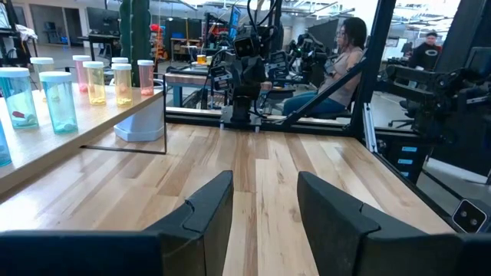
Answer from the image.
| fingertip distance (the pink bottle at [146, 64]) | 410 mm. |
| hand lateral shift for the white cap at [55, 76] | 201 mm left. |
| the white cap at [55, 76] depth (from camera) | 244 mm. |
| the white cap at [55, 76] vertical displacement from fingertip boresight, wrist camera | 32 mm up. |
